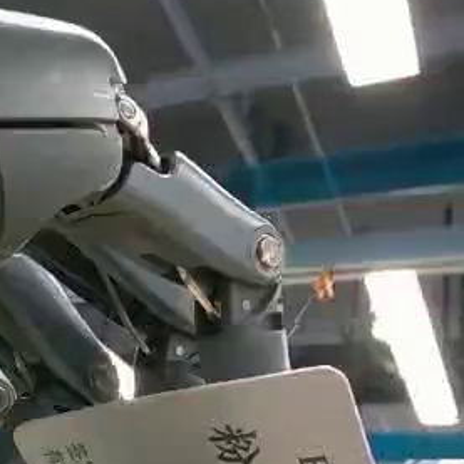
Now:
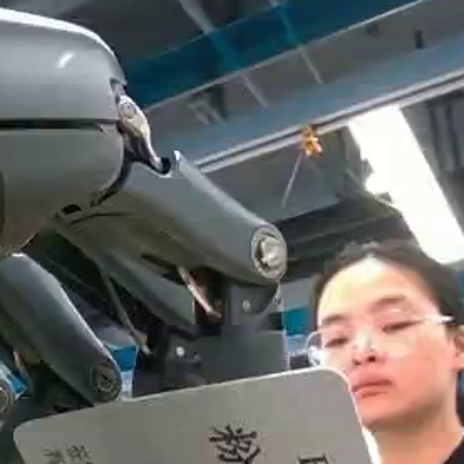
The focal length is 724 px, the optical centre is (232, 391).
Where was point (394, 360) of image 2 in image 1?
out of view
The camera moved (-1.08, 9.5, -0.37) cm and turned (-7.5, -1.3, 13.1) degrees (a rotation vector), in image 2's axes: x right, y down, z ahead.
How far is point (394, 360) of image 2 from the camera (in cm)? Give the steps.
Same point in image 1: out of view, so can't triangulate
Depth by eye ≈ 77.0 cm
